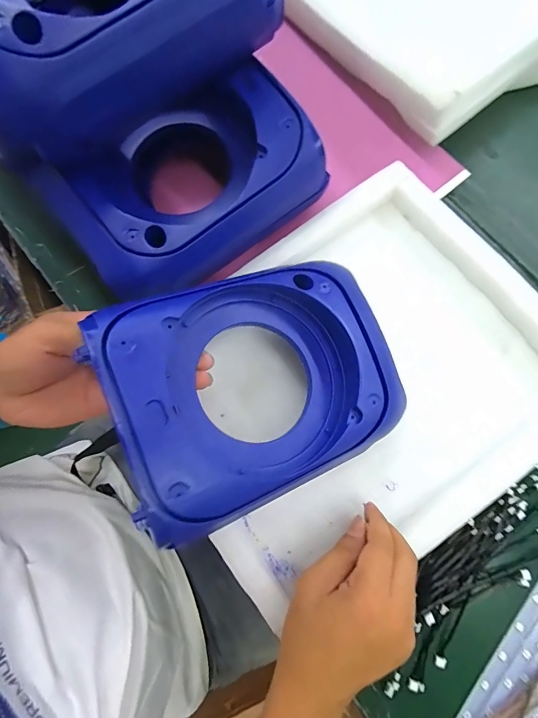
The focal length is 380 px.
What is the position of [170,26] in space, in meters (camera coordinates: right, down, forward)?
(-0.066, -0.222, 0.256)

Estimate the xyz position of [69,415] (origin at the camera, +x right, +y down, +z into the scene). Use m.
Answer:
(-0.156, 0.044, 0.301)

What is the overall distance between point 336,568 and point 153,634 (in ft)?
0.67

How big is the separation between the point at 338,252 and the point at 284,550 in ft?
0.94

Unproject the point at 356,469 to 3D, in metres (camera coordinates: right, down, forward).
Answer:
(0.082, 0.103, 0.357)

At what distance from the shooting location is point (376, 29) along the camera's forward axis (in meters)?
0.62

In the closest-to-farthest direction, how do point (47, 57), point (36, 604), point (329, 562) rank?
point (47, 57) → point (329, 562) → point (36, 604)

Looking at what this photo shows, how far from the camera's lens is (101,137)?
11.42 inches

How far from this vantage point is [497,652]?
330 mm

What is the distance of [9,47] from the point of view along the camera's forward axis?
23.6cm

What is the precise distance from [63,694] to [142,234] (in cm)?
37.4

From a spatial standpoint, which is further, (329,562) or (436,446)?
(436,446)

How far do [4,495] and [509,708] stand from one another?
489mm

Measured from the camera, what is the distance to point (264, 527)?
0.34m

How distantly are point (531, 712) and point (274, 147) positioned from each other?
0.51 meters

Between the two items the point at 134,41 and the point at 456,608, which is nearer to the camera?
the point at 134,41

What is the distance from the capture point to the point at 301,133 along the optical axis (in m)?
0.33

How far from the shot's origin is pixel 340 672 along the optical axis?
0.26m

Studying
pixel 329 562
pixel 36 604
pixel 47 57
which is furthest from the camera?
pixel 36 604

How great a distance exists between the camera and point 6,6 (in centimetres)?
23.1

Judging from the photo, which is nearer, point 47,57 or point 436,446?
point 47,57

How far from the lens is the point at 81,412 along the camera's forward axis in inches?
11.92

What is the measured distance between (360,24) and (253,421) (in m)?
0.65
